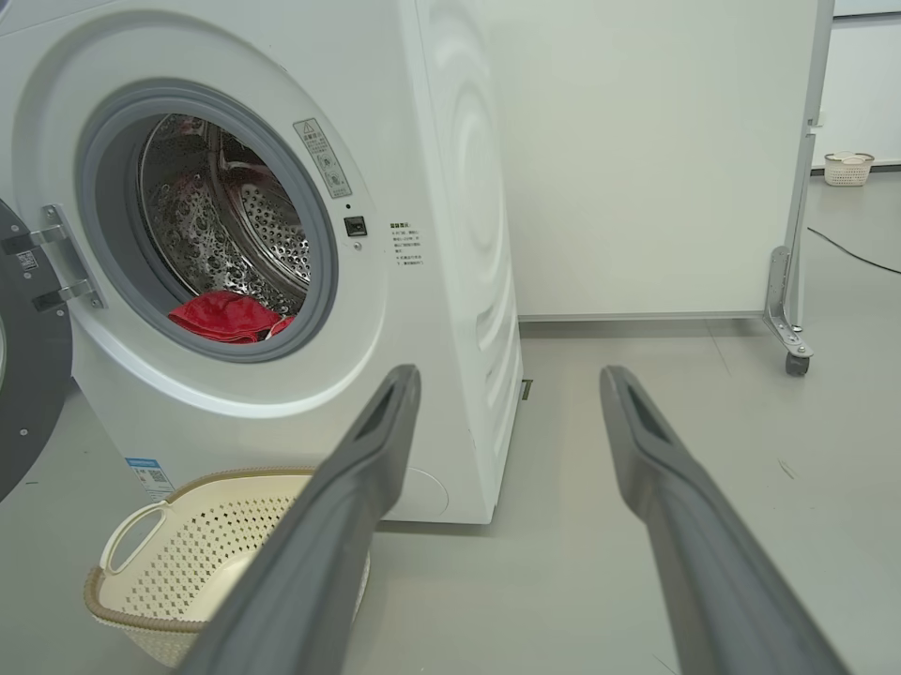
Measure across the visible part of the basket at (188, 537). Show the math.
True span: about 24.1 cm
Edges: (123, 630), (236, 471)
Span in the image = sqrt((236 - 123)^2 + (630 - 471)^2) = 195 px
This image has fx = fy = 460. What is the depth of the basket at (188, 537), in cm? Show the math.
Depth = focal length * true span / span in the image = 460 * 24.1 / 195 = 56.9 cm
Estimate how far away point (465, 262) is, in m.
0.583
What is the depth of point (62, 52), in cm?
44.9
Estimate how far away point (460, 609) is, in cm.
60.9
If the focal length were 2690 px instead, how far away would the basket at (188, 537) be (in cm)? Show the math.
Depth = focal length * true span / span in the image = 2690 * 24.1 / 195 = 332.5 cm
